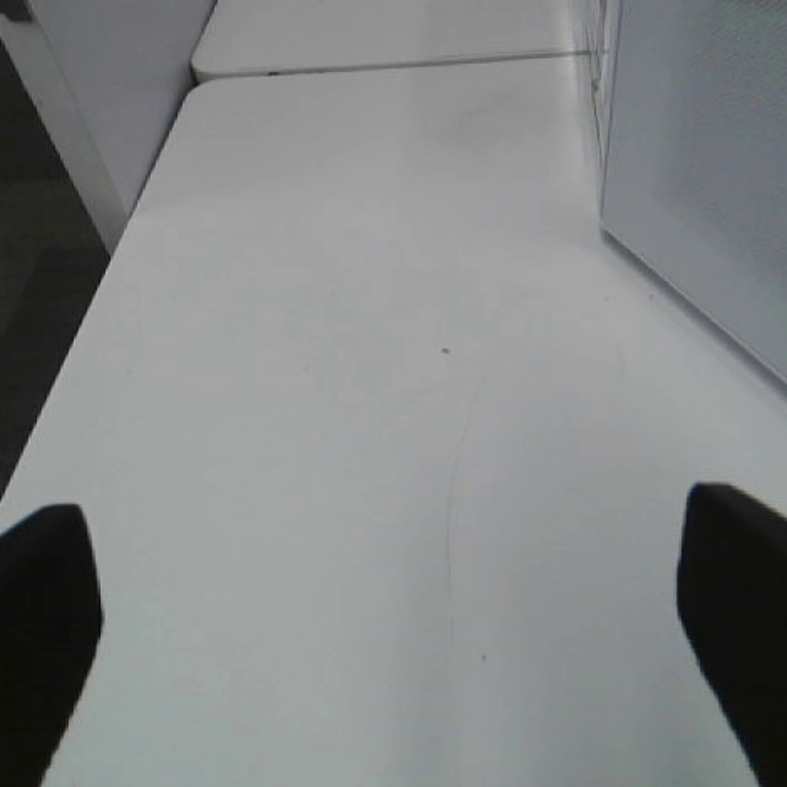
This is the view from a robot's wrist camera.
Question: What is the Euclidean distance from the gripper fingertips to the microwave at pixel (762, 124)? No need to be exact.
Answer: 0.33 m

